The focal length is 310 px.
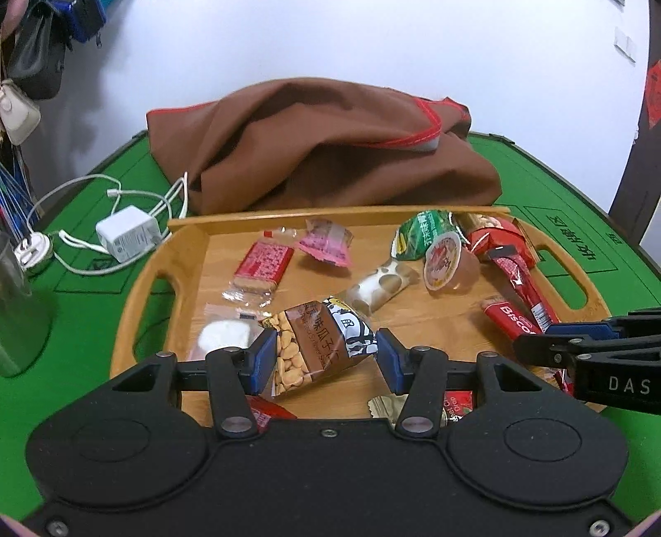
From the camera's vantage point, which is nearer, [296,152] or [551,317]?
[551,317]

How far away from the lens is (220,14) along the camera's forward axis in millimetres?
506

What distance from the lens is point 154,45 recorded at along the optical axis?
519 millimetres

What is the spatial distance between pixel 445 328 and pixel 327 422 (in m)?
0.167

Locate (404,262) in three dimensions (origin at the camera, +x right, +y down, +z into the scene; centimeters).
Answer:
(6.6, 0.1, 26.4)

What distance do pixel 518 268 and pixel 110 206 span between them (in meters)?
0.489

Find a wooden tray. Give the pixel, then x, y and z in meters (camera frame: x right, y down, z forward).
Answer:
(188, 231), at (-0.127, -0.026, 0.258)

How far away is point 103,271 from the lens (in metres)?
0.243

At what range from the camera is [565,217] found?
0.393 m

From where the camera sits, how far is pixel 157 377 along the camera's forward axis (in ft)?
0.255

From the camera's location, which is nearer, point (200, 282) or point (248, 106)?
point (200, 282)

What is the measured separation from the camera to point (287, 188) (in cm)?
28.7

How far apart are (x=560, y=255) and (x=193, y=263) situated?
33.5 centimetres

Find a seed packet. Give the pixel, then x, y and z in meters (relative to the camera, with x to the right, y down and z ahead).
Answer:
(314,347), at (-0.007, 0.044, 0.151)

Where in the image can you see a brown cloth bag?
(331, 153)

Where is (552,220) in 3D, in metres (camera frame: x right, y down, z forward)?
(0.343, -0.062, 0.379)

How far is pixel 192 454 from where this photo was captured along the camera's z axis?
0.154ft

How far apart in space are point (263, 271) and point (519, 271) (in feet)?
0.682

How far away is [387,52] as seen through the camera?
1.989 feet

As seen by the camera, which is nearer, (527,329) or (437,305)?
(527,329)
